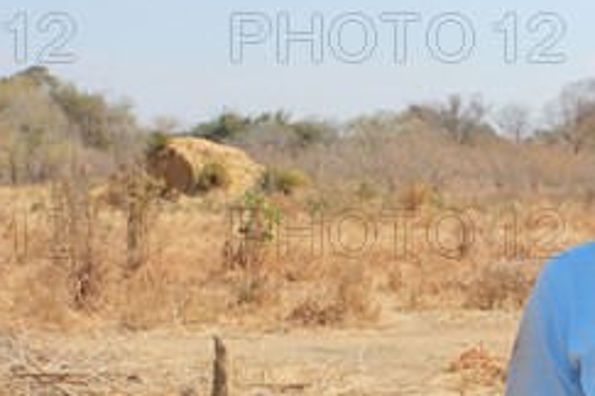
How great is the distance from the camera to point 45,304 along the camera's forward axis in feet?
31.2

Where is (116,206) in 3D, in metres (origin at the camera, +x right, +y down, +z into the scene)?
(-1.69, 0.09, 12.05)

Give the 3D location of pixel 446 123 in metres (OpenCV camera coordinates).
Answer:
(4.37, -2.20, 36.27)

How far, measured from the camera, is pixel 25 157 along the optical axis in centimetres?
1959

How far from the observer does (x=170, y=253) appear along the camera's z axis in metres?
11.3

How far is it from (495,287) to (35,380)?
5.32m

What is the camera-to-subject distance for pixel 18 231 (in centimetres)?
1184

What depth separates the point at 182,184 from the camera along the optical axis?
20410mm

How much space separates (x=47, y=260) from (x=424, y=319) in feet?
10.1

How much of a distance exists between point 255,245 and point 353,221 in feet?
12.8

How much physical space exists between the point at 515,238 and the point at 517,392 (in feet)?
41.9

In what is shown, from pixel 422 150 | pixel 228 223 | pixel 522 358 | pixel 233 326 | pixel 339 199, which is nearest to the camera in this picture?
pixel 522 358

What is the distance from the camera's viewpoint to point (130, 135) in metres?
25.2

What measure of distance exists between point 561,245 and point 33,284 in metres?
7.46

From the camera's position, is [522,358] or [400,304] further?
[400,304]

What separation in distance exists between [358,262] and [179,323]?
2.74m

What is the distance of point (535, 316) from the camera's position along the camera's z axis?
1483 mm

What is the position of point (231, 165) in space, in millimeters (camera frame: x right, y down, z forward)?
(-1067, -534, 20839)

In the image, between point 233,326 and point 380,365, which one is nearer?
point 380,365

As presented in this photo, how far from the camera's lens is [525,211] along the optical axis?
17114 mm

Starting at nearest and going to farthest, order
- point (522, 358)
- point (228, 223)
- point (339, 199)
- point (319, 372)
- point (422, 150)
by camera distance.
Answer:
point (522, 358), point (319, 372), point (228, 223), point (339, 199), point (422, 150)

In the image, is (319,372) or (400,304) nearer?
(319,372)

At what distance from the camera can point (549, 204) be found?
62.4 feet
